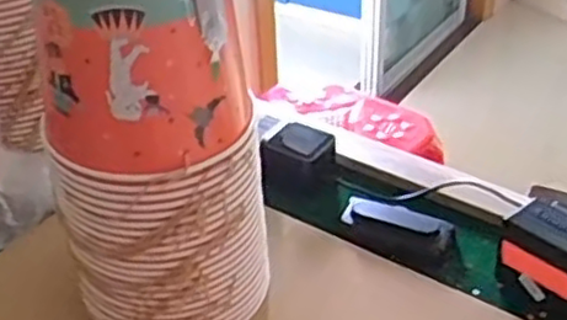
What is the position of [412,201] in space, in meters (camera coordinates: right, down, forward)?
(0.125, 0.040, 0.766)

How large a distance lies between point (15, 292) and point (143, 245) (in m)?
0.221

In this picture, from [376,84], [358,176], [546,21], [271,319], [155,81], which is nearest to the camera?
[155,81]

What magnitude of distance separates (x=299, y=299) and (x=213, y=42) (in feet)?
0.810

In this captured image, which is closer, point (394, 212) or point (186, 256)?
point (186, 256)

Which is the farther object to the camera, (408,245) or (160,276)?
(408,245)

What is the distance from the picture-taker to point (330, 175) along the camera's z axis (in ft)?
2.651

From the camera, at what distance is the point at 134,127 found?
0.509 m

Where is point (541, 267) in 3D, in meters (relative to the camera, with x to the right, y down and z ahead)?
(0.211, 0.088, 0.652)

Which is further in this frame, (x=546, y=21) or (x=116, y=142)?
(x=546, y=21)

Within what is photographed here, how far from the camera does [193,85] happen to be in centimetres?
51.1

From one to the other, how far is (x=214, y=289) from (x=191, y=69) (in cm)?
18.6

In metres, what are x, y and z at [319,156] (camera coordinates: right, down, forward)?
(0.036, -0.003, 0.809)

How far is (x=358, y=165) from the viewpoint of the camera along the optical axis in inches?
32.48

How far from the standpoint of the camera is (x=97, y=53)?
481mm

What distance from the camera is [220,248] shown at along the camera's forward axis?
58.3cm

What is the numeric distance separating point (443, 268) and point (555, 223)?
10.3 cm

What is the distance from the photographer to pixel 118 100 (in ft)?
1.629

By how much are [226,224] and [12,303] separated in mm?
265

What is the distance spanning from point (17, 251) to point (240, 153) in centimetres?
30.6

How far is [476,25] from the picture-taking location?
2.743 meters

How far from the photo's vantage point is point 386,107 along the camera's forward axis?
47.14 inches

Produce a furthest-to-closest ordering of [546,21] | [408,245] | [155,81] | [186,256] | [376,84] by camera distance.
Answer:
[546,21] → [376,84] → [408,245] → [186,256] → [155,81]
